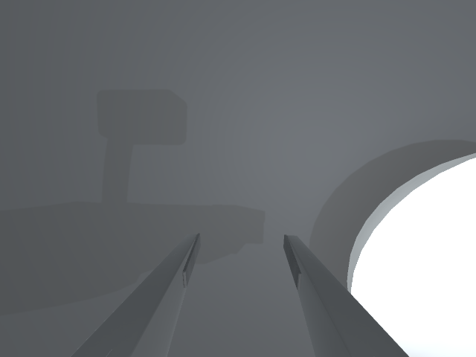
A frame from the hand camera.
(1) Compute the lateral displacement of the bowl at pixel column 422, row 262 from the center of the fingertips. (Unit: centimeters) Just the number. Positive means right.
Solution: 14.8
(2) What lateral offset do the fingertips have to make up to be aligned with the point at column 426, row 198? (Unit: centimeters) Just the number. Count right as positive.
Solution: 13.8
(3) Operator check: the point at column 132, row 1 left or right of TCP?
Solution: left
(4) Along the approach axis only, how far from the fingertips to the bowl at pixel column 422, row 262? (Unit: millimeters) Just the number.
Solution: 34
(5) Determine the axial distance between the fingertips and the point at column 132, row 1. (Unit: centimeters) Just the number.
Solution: 5.3
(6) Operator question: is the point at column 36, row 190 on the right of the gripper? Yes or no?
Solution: No
